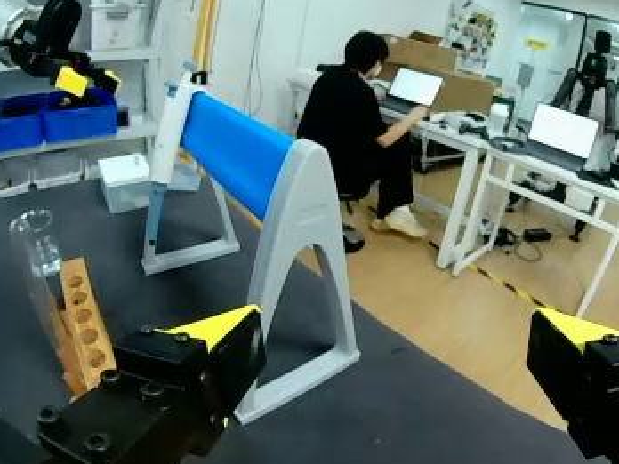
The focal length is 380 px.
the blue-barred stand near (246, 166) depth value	31cm.
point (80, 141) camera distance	162cm.
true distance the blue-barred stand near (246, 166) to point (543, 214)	312cm.
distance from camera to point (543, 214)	271cm.
